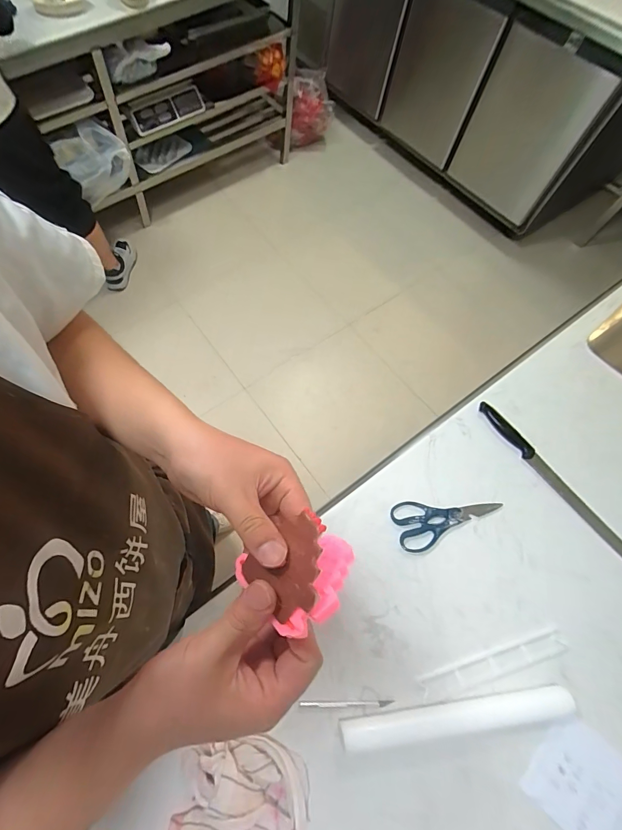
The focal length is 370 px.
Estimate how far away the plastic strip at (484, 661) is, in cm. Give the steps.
Opposite edges: (422, 693), (564, 640)
Real size across the view: about 21.8 cm
Size in pixels = sqrt((564 - 422)^2 + (693 - 640)^2) = 152 px
Distance = focal length * real size / size in pixels = 370 * 21.8 / 152 = 53.1 cm
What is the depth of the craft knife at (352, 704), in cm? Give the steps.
Opposite edges: (298, 704), (391, 703)
Real size across the view: about 13.2 cm
Size in pixels = sqrt((391 - 298)^2 + (704 - 703)^2) = 93 px
Distance = focal length * real size / size in pixels = 370 * 13.2 / 93 = 52.5 cm
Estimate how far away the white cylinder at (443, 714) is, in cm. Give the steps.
Opposite edges: (341, 738), (574, 699)
Real size across the view: about 32.5 cm
Size in pixels = sqrt((574 - 341)^2 + (738 - 699)^2) = 236 px
Distance = focal length * real size / size in pixels = 370 * 32.5 / 236 = 51.0 cm
